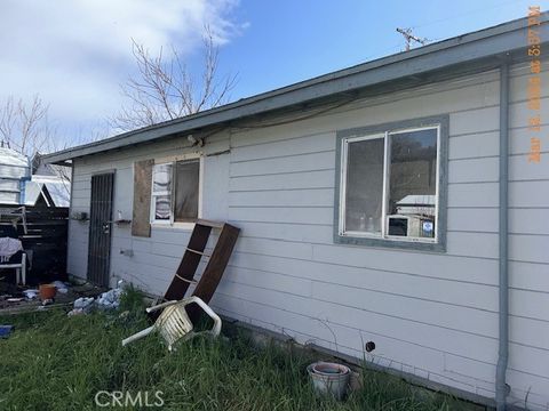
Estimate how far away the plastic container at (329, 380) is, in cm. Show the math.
Edge pixels: (307, 372), (351, 372)
Physical size ~ 32.2 cm
Size in pixels = 351 - 307 = 44 px
Focal length ~ 450 px
Distance from the camera = focal length * physical size / size in pixels = 450 * 32.2 / 44 = 329.3 cm
